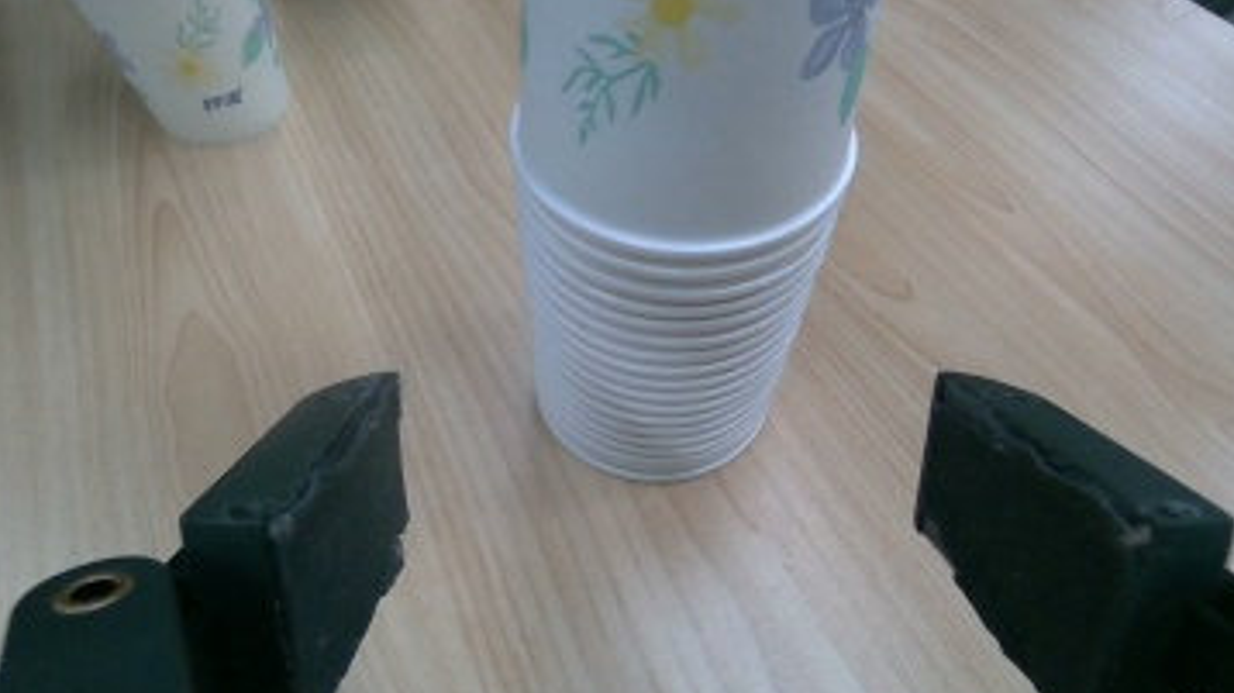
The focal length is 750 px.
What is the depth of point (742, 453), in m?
0.223
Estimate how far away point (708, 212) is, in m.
0.134
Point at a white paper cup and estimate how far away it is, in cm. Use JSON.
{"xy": [180, 18], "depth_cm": 25.3}
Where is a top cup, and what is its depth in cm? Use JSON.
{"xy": [691, 60], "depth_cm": 11.3}
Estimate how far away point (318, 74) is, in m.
0.324
